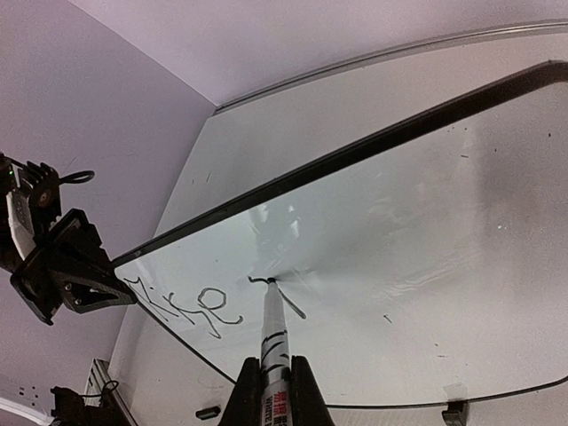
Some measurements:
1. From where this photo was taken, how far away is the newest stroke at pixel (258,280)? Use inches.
5.9 inches or so.
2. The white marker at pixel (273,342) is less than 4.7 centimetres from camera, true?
no
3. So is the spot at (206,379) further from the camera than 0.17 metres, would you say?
yes
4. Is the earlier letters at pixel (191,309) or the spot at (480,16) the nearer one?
Going with the earlier letters at pixel (191,309).
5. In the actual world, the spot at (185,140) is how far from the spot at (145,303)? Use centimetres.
Just about 62.2 centimetres.
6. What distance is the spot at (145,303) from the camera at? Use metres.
0.222 metres, roughly.
